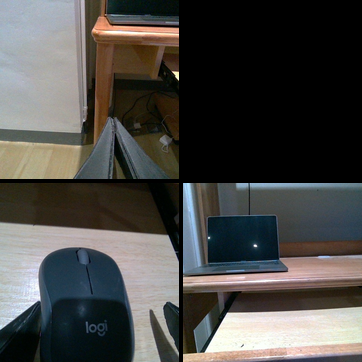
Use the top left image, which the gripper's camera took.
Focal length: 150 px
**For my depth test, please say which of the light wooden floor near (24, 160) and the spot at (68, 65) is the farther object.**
light wooden floor near (24, 160)

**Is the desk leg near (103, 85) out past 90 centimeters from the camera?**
no

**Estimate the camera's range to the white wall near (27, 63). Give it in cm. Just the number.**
69.7

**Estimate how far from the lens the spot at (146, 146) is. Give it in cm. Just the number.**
95.4

